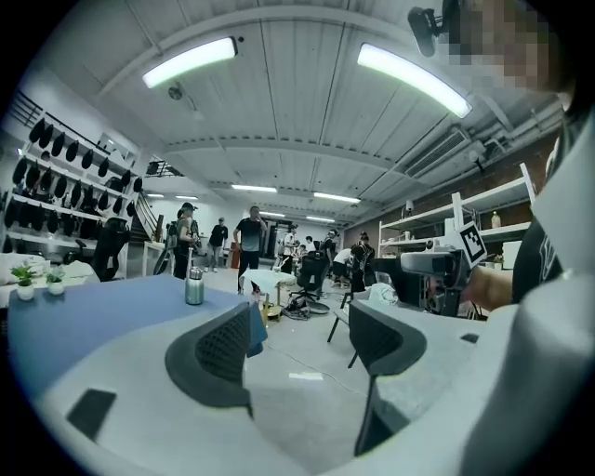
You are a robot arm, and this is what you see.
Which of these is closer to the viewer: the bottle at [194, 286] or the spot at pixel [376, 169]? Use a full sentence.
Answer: Checking the bottle at [194, 286] against the spot at pixel [376, 169], the one with less depth is the bottle at [194, 286].
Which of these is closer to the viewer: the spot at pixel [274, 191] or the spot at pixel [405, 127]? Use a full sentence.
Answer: Checking the spot at pixel [274, 191] against the spot at pixel [405, 127], the one with less depth is the spot at pixel [405, 127].
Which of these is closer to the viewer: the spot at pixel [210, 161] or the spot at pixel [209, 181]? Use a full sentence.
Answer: Checking the spot at pixel [210, 161] against the spot at pixel [209, 181], the one with less depth is the spot at pixel [210, 161].
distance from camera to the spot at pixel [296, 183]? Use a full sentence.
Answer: The estimated depth of the spot at pixel [296, 183] from the camera is 381 centimeters.
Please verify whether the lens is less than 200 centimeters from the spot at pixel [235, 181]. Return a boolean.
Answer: False
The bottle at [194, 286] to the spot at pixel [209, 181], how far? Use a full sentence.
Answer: The 3D distance between the bottle at [194, 286] and the spot at pixel [209, 181] comes to 481 centimeters.
